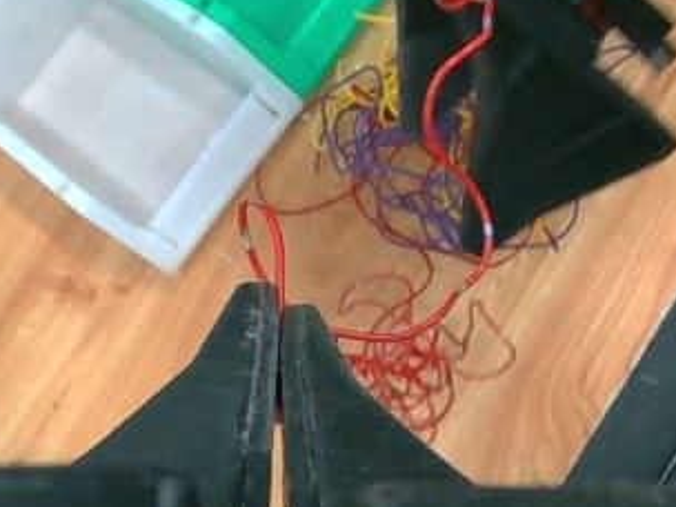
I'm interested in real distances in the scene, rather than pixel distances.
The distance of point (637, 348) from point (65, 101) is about 362 millimeters.
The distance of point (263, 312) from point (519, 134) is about 183 millimeters.
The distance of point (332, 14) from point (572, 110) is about 253 millimeters.
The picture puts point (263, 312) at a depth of 132 millimeters.
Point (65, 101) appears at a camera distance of 587 millimeters.
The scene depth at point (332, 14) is 519 millimeters.
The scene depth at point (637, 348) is 492 millimeters.
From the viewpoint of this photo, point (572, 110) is 293 millimeters away.
